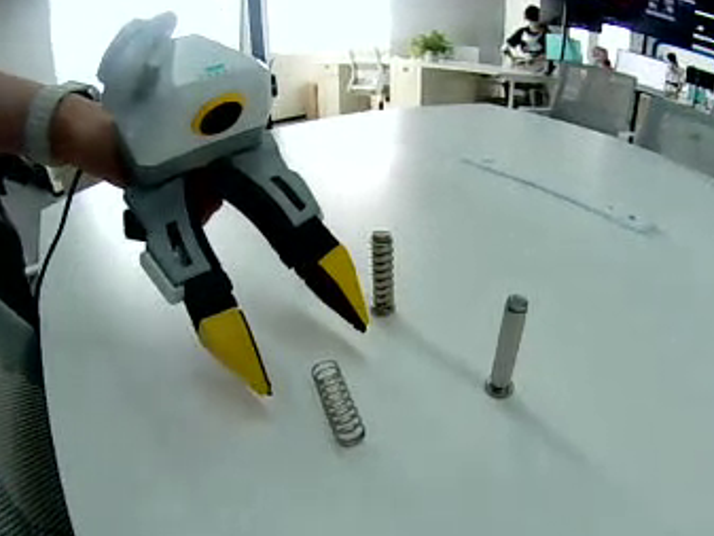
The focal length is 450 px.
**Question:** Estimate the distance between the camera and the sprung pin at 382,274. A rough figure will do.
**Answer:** 0.3 m

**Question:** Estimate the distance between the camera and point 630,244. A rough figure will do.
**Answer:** 0.4 m

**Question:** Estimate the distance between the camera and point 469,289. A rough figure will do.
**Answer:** 0.3 m

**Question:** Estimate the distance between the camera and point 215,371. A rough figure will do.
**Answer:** 0.3 m

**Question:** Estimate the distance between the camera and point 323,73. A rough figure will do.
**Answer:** 4.7 m

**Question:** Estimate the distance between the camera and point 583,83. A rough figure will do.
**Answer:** 2.1 m

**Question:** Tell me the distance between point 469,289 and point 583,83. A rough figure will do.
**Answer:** 2.4 m

